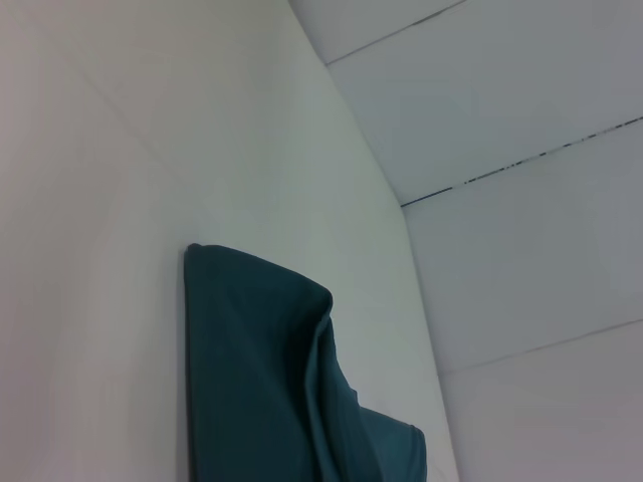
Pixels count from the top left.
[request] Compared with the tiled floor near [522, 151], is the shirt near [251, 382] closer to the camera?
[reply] yes
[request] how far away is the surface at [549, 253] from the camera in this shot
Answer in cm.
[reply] Around 101.2cm.
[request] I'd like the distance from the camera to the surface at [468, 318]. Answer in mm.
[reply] It's 1029mm away.
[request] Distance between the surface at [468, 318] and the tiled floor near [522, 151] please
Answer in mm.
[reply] I'd say 325mm.
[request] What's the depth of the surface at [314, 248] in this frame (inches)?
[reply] Roughly 24.2in from the viewpoint.
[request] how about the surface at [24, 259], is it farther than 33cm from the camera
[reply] no
